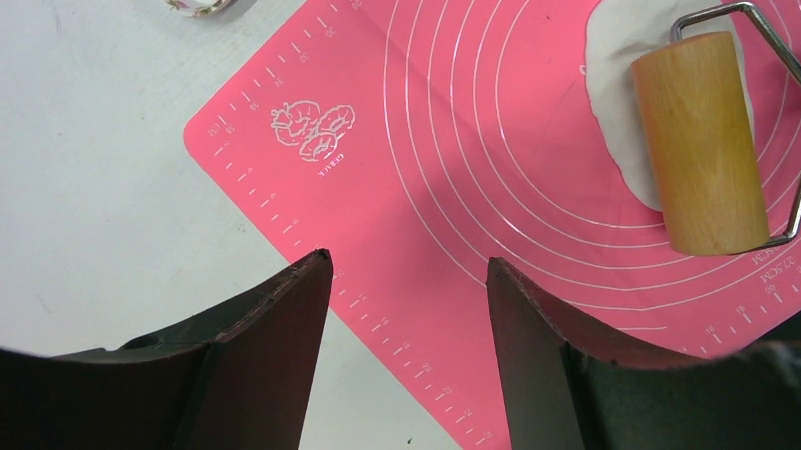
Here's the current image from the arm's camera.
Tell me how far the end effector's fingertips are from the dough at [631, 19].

17.3 cm

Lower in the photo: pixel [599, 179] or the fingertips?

the fingertips

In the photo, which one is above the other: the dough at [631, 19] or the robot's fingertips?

the dough at [631, 19]

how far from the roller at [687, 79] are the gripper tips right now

14.3 cm

